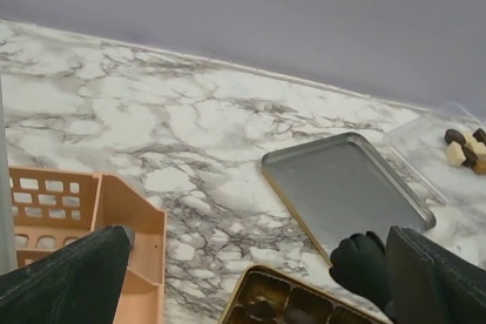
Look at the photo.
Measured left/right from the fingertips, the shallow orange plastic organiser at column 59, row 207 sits 20 cm to the left.
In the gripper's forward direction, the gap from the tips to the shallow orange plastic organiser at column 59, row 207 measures 18 cm.
